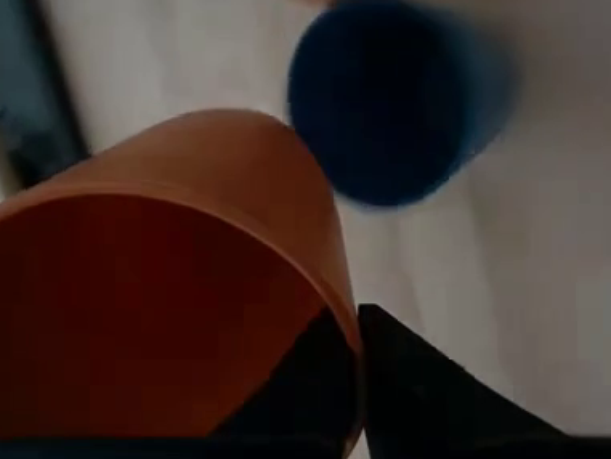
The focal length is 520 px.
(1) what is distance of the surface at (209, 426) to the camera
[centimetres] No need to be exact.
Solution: approximately 13 cm
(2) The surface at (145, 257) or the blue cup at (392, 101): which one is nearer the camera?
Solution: the surface at (145, 257)
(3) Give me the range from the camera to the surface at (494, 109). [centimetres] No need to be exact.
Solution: approximately 24 cm
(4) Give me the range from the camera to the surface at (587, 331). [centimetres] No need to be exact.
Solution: approximately 27 cm
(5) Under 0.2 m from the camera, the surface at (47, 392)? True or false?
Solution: true
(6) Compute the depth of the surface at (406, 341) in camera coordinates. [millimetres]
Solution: approximately 87 mm
